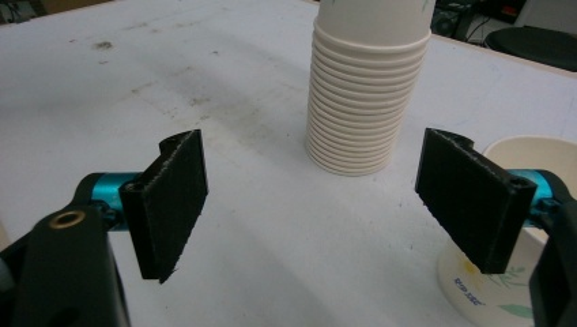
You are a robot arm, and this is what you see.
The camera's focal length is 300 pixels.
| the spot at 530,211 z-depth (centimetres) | 7 |
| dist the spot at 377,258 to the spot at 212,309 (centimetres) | 10 |
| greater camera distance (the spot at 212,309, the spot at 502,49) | spot at 502,49 |
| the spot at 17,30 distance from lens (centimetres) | 43 |
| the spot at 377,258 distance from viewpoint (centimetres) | 18 |
